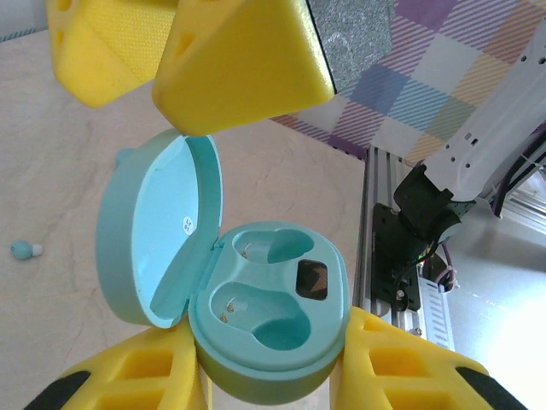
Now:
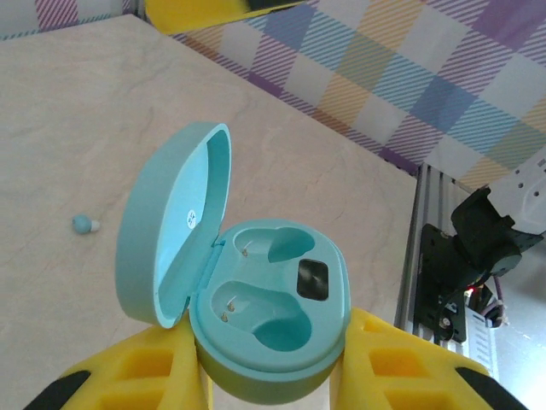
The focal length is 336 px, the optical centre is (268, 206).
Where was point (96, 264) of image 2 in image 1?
[42, 288]
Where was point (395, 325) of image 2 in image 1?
[356, 304]
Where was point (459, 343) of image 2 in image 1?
[414, 312]
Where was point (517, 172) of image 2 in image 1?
[447, 146]
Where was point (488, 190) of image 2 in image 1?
[424, 167]
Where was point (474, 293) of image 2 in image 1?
[426, 262]
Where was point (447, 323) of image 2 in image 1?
[401, 294]
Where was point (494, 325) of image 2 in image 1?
[446, 289]
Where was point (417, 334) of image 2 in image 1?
[376, 310]
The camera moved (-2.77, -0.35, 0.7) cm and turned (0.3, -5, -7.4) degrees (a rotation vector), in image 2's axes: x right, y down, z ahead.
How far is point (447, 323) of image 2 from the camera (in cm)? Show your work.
Match in image 1: (401, 294)
Lens distortion: small
Corrected for the turn = (401, 294) rotated by (-0.3, 5, 7.4) degrees = (423, 318)
Parallax in x = 423 - 447 = -24 px
Pixels from centre = 423 - 268 = 155 px
Depth = (focal length * move right - pixels from centre * move ahead) / parallax = (336 * (-2.77) - 155 * 0.7) / (-24) = (-930.72 - 108.5) / (-24) = -1039.22 / (-24) = 43.3 cm
